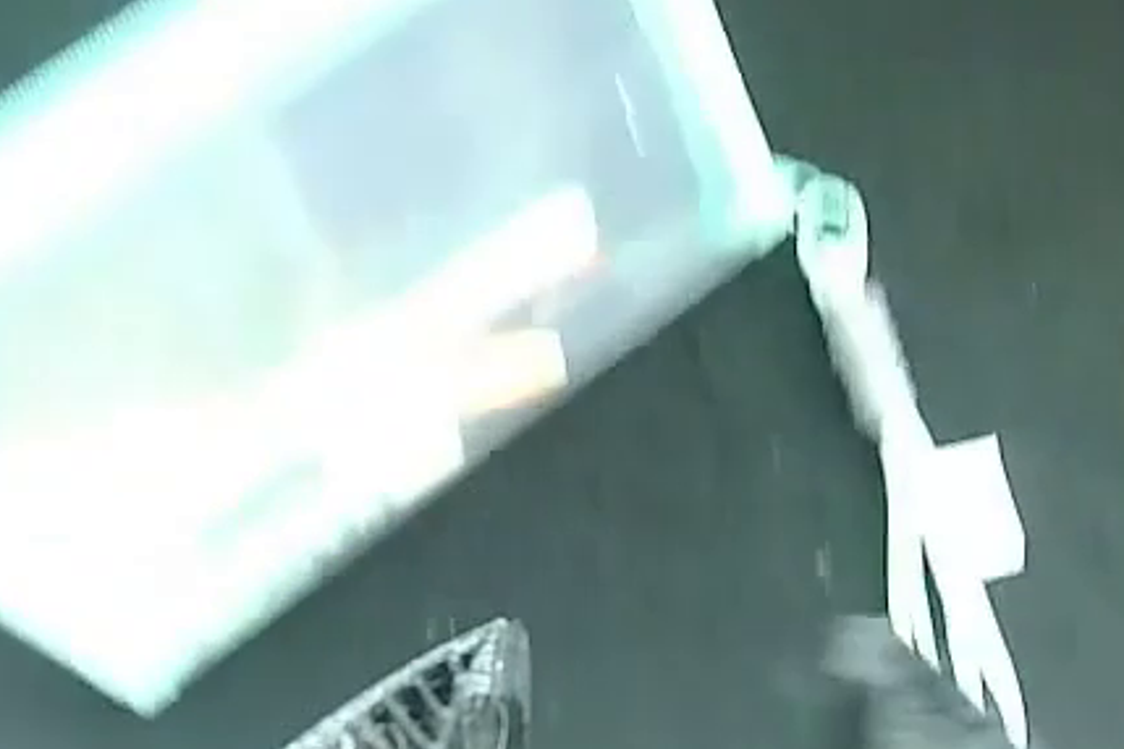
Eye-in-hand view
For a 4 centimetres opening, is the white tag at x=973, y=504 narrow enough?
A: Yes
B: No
A
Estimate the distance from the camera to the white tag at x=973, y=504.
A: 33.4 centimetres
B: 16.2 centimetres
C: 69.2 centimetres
A
